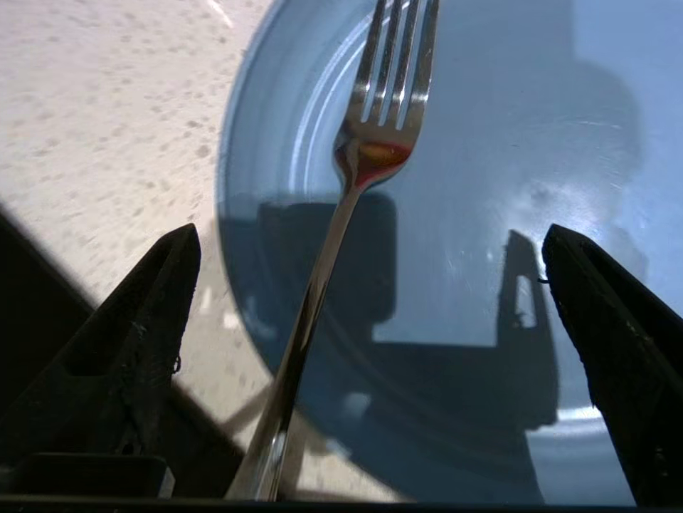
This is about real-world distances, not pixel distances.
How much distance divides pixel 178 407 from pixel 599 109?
0.19 meters

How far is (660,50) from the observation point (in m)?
0.15

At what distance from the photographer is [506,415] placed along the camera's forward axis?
6.28 inches

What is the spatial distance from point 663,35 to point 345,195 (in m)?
0.12

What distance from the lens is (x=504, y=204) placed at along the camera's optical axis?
6.29 inches

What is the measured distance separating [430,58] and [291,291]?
9.5cm

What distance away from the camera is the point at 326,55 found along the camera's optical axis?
166 millimetres

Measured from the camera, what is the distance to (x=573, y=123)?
0.16 m

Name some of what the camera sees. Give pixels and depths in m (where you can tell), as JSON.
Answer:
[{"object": "fork", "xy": [326, 264]}, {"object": "pale counter", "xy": [83, 107]}, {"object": "blue plate", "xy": [581, 107], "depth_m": 0.157}]

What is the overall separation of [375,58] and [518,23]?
4.9cm

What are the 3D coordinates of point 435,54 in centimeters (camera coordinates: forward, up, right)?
(16.2, 7.0, 3.2)

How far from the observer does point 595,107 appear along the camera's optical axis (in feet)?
0.51

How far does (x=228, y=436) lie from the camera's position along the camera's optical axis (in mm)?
178

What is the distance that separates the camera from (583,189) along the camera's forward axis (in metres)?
0.16

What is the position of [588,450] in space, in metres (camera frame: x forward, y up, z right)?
(0.155, -0.065, 0.082)
